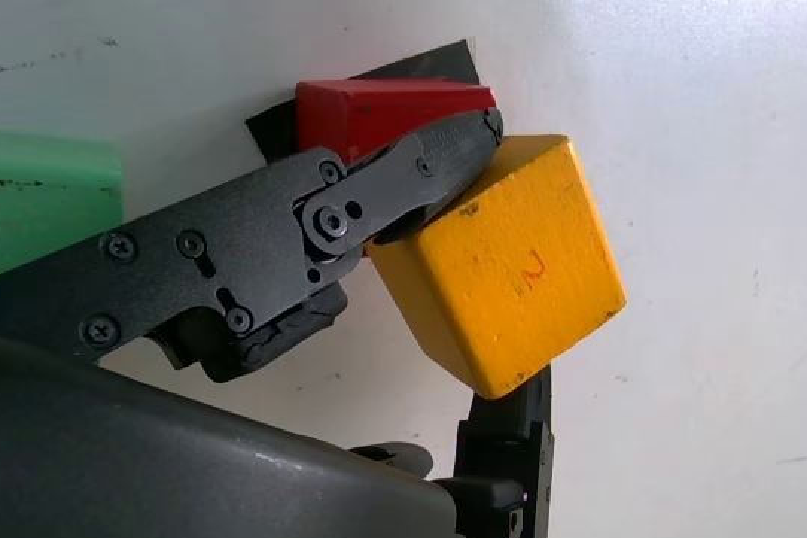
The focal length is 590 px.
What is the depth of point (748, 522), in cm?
51.6
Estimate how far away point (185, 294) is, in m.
0.079
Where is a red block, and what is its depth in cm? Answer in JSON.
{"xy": [392, 111], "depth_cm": 16.9}
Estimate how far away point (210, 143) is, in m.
0.193
